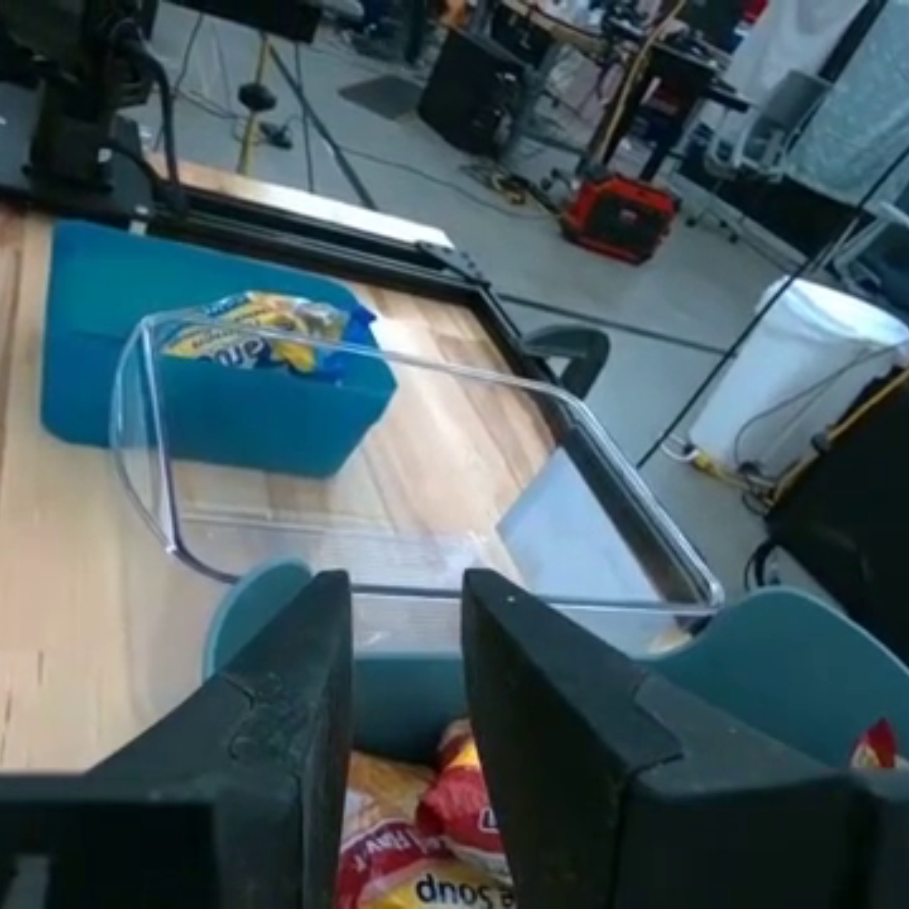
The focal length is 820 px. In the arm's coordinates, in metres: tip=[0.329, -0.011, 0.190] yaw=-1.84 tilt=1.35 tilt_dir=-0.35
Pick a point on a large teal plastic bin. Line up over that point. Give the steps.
Large teal plastic bin: pixel (801, 670)
Where the gripper would land: below the image
Error right in the image ≈ 0.221 m
Error up in the image ≈ 0.143 m
Image right, in the arm's axes = (cos(yaw), sin(yaw)) = (cos(-1.84), sin(-1.84)) = (-0.266, -0.964)
Image up, in the arm's axes = (-sin(yaw), cos(yaw)) = (0.964, -0.266)
Move = error right * image right + error up * image up = 0.221 * (-0.266, -0.964) + 0.143 * (0.964, -0.266) = (0.079, -0.251) m
Goal = tip + move = (0.329, -0.011) + (0.079, -0.251) = (0.408, -0.262) m
Length of the move = sqrt(0.079^2 + (-0.251)^2) = 0.263 m
Lined up already (within 0.02 m)? 0.263 >= 0.02, so no
